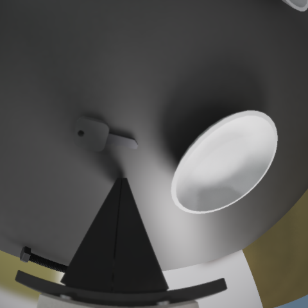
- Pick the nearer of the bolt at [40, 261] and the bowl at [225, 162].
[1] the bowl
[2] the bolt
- [1] the bowl
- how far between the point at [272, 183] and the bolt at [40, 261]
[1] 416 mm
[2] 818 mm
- [1] 416 mm
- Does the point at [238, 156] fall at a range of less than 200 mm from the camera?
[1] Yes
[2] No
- [1] Yes
